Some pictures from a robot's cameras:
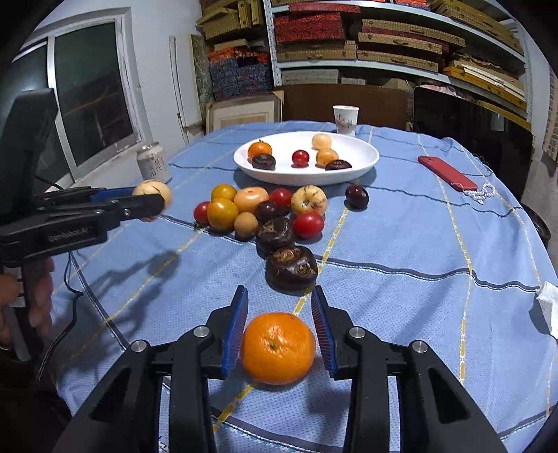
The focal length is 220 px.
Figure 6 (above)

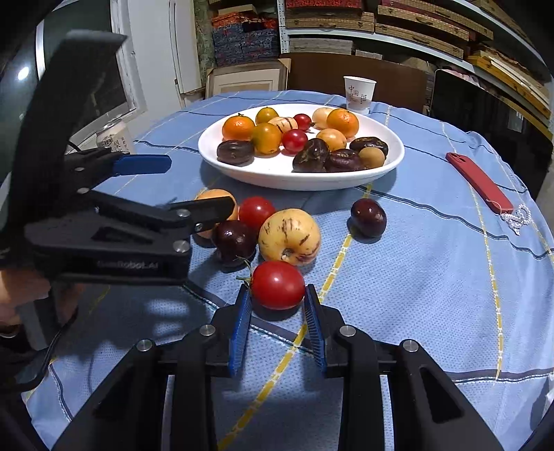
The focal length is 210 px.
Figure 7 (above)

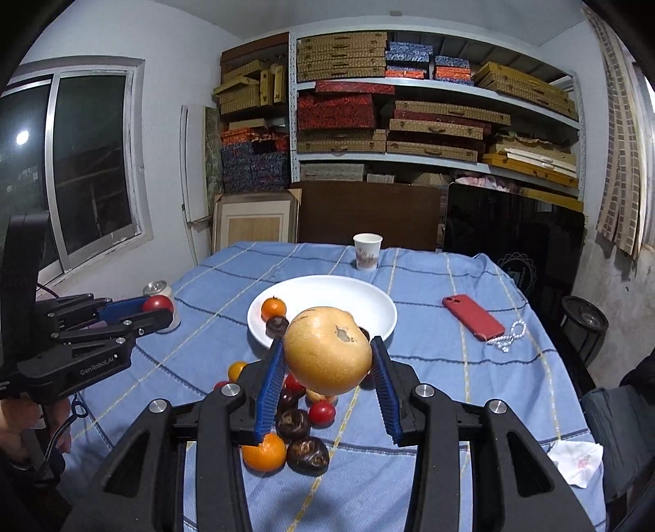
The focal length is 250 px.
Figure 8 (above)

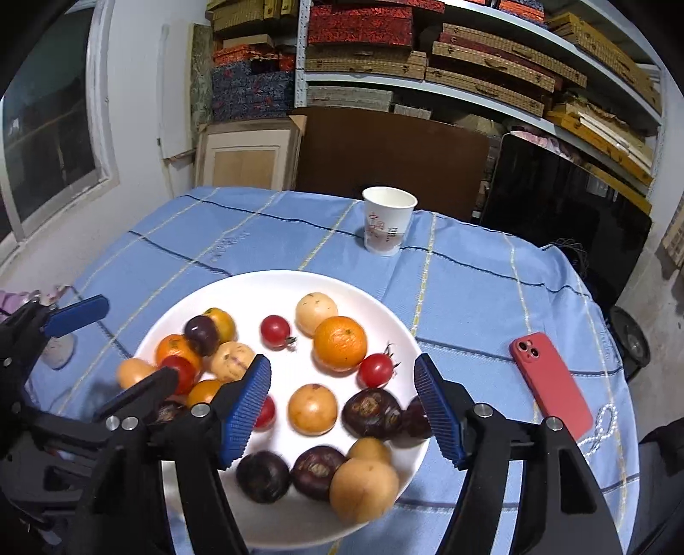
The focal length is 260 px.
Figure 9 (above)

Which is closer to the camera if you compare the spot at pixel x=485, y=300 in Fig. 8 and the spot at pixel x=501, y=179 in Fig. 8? the spot at pixel x=485, y=300 in Fig. 8
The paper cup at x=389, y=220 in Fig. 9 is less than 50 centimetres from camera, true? yes
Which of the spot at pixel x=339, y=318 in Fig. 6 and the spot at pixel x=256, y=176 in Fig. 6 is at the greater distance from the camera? the spot at pixel x=256, y=176 in Fig. 6
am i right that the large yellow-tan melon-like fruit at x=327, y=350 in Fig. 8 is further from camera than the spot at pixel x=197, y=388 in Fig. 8 no
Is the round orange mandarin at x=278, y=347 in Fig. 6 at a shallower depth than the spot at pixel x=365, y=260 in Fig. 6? yes
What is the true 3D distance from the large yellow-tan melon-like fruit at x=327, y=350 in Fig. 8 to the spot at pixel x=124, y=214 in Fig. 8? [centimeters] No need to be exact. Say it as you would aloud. one hundred fifty-seven centimetres
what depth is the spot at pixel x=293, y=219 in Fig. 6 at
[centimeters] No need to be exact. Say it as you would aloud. twenty-five centimetres
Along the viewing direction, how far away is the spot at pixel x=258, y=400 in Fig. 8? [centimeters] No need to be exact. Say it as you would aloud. seven centimetres
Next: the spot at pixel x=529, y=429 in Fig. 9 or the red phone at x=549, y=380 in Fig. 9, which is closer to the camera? the spot at pixel x=529, y=429 in Fig. 9
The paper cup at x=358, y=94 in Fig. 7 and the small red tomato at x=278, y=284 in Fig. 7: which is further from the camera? the paper cup
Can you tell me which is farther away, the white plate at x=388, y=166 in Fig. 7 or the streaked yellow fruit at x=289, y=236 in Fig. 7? the white plate
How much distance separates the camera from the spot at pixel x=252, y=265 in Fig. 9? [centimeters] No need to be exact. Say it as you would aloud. thirty-four centimetres
